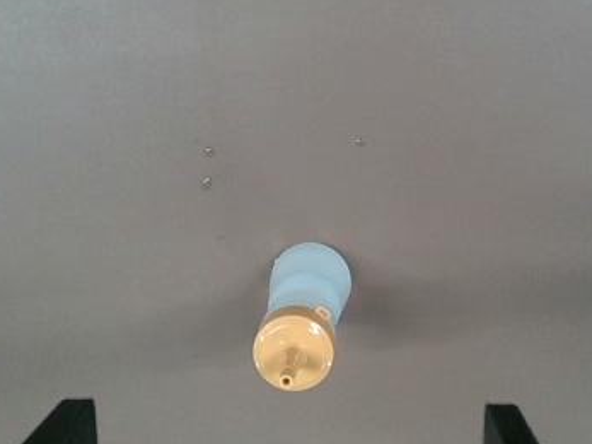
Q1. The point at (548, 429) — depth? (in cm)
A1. Approx. 60.3 cm

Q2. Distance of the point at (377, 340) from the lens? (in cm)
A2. Approx. 59.8 cm

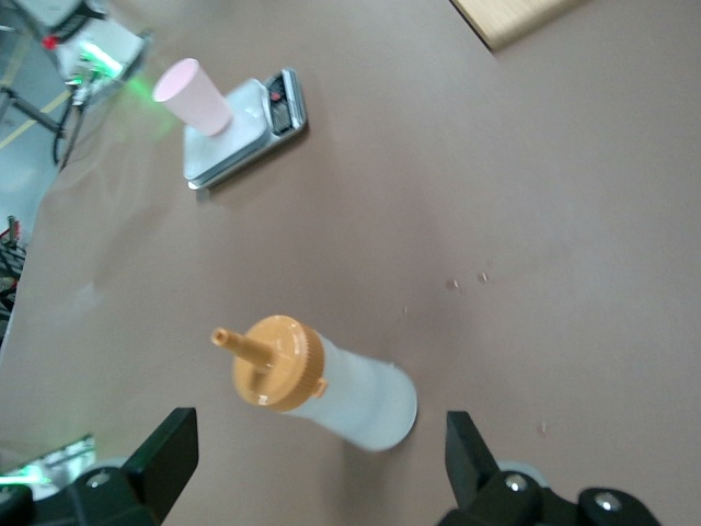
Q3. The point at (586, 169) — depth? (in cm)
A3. Approx. 37.0 cm

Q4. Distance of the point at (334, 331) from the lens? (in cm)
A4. Approx. 41.8 cm

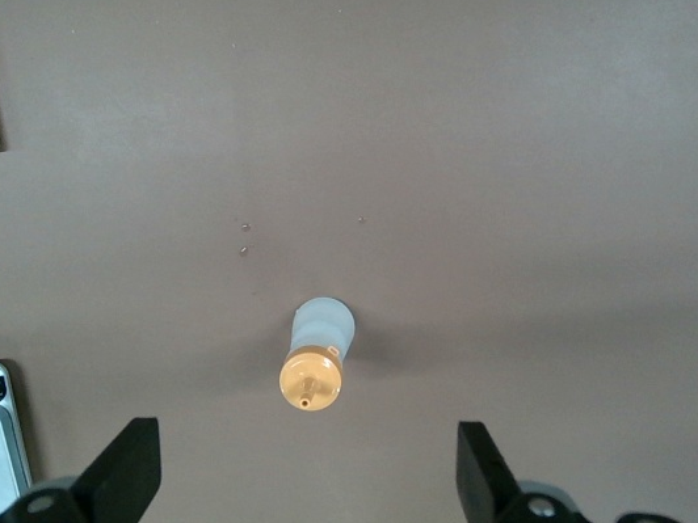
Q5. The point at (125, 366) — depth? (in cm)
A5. Approx. 60.4 cm

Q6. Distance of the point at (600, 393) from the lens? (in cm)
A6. Approx. 59.6 cm

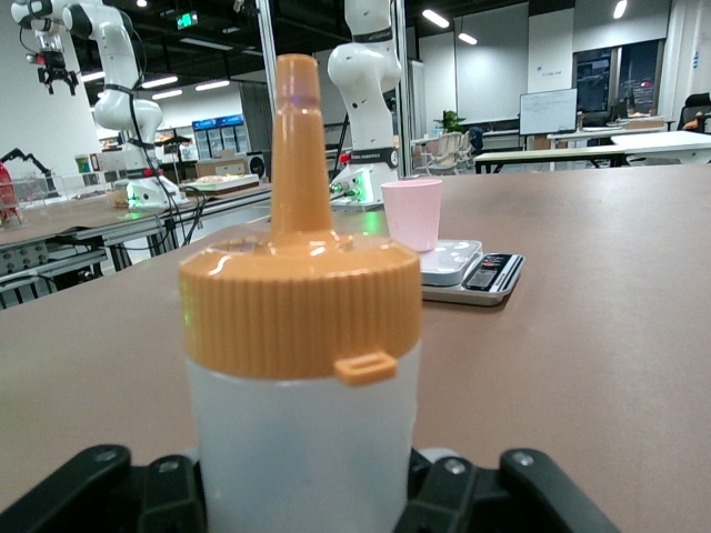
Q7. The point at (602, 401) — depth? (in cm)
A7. Approx. 28.4 cm

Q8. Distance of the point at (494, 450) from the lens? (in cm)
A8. Approx. 25.1 cm

